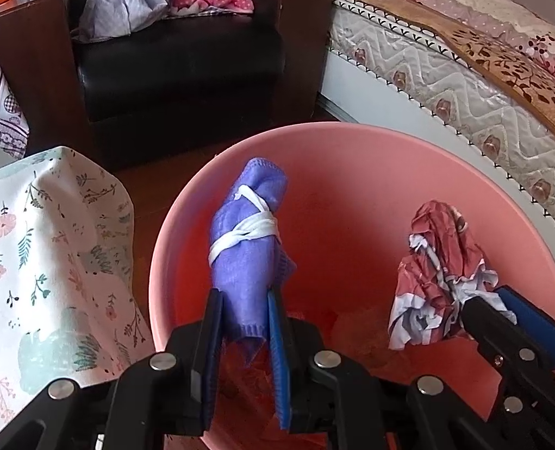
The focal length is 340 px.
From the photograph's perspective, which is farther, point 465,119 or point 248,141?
point 465,119

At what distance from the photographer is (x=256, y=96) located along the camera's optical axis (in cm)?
93.5

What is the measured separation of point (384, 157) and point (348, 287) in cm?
12.5

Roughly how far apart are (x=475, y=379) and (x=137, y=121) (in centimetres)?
85.8

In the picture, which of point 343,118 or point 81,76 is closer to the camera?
point 81,76

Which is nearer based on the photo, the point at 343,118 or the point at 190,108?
the point at 190,108

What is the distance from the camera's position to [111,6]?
0.619m

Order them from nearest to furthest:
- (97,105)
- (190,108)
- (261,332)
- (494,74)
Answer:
(261,332), (494,74), (97,105), (190,108)

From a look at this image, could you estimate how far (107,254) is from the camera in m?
0.215

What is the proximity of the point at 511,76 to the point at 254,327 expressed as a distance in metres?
0.736

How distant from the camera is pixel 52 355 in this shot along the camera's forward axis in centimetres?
12.1

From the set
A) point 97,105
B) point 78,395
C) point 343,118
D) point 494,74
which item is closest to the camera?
point 78,395

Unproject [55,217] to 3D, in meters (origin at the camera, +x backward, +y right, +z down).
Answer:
(-0.174, -0.137, -0.003)

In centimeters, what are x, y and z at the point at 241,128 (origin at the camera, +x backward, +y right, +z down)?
(-98.6, -10.8, -29.4)

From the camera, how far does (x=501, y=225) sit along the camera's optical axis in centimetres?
18.9

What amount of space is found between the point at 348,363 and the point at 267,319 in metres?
0.040

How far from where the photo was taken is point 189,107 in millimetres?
837

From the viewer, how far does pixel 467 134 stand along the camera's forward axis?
2.235 feet

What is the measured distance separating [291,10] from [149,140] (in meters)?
0.538

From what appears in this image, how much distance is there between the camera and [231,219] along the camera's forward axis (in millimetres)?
147

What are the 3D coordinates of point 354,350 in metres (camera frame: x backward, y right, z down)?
(-0.284, 0.071, 0.113)

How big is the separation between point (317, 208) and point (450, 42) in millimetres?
659

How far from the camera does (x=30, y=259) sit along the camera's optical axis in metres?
0.153
